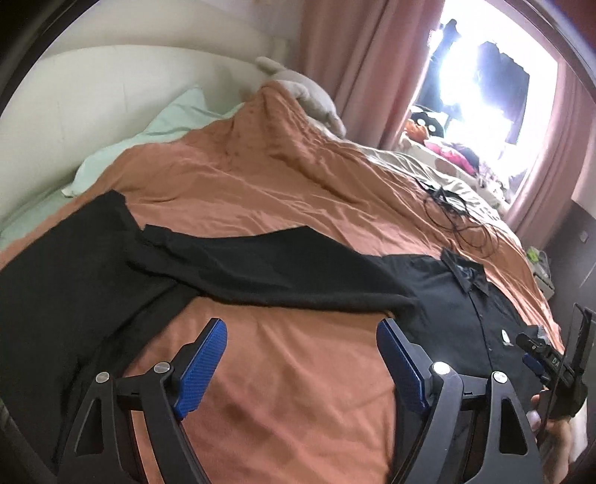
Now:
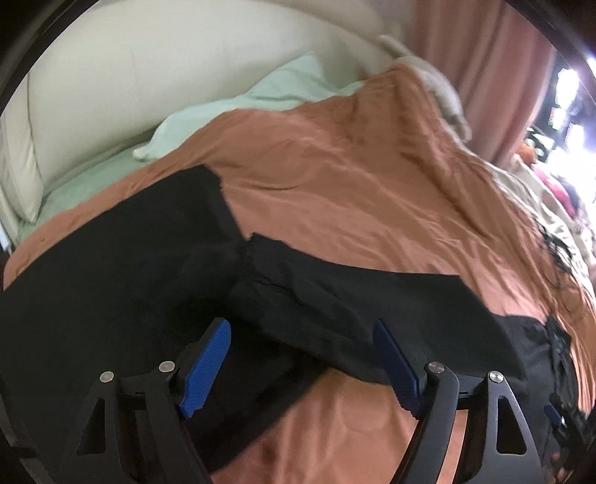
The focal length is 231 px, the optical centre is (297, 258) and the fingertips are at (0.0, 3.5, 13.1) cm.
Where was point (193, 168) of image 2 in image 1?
[106, 193]
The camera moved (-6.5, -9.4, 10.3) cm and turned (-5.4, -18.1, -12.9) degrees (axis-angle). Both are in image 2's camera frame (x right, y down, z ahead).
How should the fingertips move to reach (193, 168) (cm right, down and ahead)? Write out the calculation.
Same point in image 1: (106, 193)
Lens distortion: too large to triangulate
Estimated depth ≈ 28.1 cm
Right of the camera ≈ -14.5 cm
Down from the camera ≈ -12.7 cm
From the fingertips = (right, down, depth) - fingertips = (-14.5, -12.7, 28.1) - (0.0, 3.5, 13.1) = (-14.5, -16.2, 15.0) cm
Between the fingers? no
